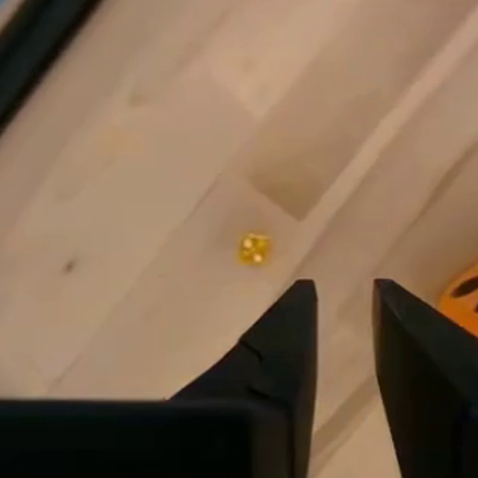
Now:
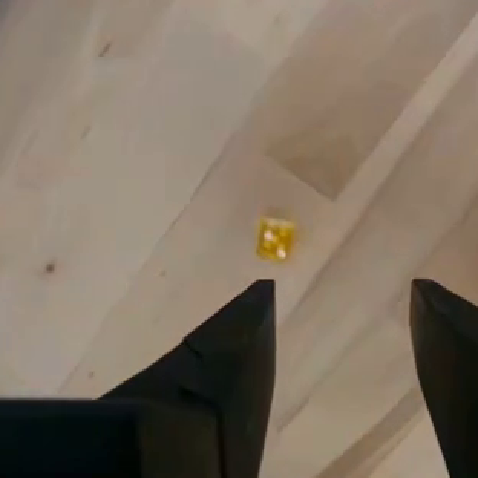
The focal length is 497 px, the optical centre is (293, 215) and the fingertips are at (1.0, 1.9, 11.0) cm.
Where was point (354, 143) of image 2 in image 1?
[318, 179]
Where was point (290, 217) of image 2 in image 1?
[266, 232]
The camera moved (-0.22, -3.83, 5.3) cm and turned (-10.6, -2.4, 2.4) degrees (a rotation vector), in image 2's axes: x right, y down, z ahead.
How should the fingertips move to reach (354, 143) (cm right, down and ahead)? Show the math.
Same point in image 1: (318, 179)
Lens distortion: small
Without the rotation = (318, 179) rotated by (10.6, 2.4, -2.4) degrees = (337, 82)
Parallax in y = 82 - 143 = -61 px
Pixels from centre = 82 - 215 = -133 px
Depth = (focal length * move down - pixels from centre * move ahead) / parallax = (497 * (-3.83) - (-133) * 5.3) / (-61) = (-1903.51 - (-704.9)) / (-61) = -1198.61 / (-61) = 19.6 cm
Right of the camera = (x - centre x) * depth / focal length = (354 - 293) * 19.6 / 497 = 2.4 cm
Down from the camera = (y - centre y) * depth / focal length = (143 - 215) * 19.6 / 497 = -2.8 cm
From the fingertips = (right, down, depth) - fingertips = (2.4, -2.8, 19.6) - (1.0, 1.9, 11.0) = (1.4, -4.7, 8.6) cm
Between the fingers? no
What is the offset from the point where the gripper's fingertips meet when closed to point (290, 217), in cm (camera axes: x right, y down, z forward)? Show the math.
Same point in image 1: (266, 232)
Lens distortion: small
Without the rotation = (266, 232) rotated by (10.6, 2.4, -2.4) degrees = (286, 140)
Parallax in y = 140 - 217 = -77 px
Pixels from centre = 140 - 215 = -75 px
Depth = (focal length * move down - pixels from centre * move ahead) / parallax = (497 * (-3.83) - (-75) * 5.3) / (-77) = (-1903.51 - (-397.5)) / (-77) = -1506.01 / (-77) = 19.6 cm
Right of the camera = (x - centre x) * depth / focal length = (290 - 293) * 19.6 / 497 = -0.1 cm
Down from the camera = (y - centre y) * depth / focal length = (217 - 215) * 19.6 / 497 = 0.1 cm
From the fingertips = (right, down, depth) - fingertips = (-0.1, 0.1, 19.6) - (1.0, 1.9, 11.0) = (-1.1, -1.8, 8.6) cm
Between the fingers? no
